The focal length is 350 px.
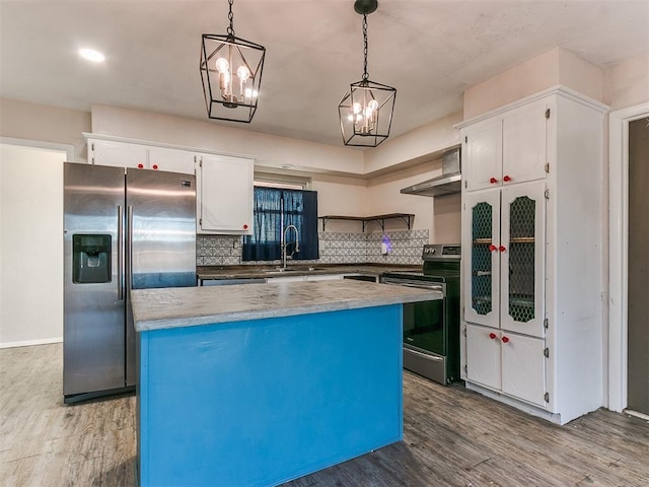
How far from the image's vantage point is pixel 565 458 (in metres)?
2.05

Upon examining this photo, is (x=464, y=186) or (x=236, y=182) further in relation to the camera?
(x=236, y=182)

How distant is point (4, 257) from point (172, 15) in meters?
4.11

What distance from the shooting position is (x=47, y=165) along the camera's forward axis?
15.1ft

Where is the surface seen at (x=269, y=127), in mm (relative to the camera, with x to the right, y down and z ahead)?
(-645, -1356, 4113)

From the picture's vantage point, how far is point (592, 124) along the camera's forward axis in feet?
8.77

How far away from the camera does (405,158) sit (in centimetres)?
426

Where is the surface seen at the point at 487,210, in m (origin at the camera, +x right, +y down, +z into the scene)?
(1.35, -0.27, 2.91)

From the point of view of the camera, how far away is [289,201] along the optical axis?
468 centimetres

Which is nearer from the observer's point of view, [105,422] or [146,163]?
[105,422]

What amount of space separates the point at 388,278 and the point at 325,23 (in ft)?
8.02

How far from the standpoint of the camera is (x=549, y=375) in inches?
97.1

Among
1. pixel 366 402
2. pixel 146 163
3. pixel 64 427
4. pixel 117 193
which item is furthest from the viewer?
pixel 146 163

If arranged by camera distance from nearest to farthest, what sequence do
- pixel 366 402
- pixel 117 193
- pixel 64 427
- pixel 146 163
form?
pixel 366 402, pixel 64 427, pixel 117 193, pixel 146 163

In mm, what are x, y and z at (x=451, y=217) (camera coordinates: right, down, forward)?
(1441, -293, 3988)

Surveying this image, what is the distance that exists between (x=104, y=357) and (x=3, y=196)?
10.0 feet

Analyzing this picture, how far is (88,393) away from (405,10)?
3.63 meters

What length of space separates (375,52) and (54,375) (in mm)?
4083

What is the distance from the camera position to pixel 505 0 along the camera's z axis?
6.59ft

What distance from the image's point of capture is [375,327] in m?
2.06

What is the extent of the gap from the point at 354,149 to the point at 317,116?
48.4 inches

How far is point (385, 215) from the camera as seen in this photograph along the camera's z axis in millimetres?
4621

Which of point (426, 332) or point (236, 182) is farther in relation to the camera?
point (236, 182)
